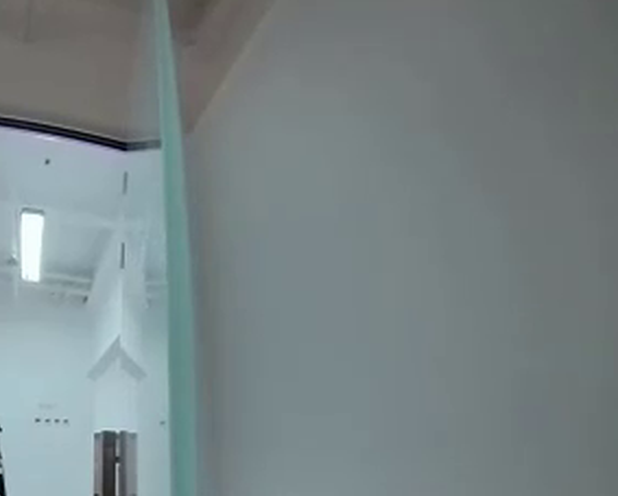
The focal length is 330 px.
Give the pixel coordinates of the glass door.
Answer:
(167, 223)

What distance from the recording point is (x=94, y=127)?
119.0 cm

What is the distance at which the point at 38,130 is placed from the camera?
1.03 metres

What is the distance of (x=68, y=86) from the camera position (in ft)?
4.03

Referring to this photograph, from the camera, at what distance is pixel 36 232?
7.233 feet

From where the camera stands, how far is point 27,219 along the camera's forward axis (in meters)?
2.06
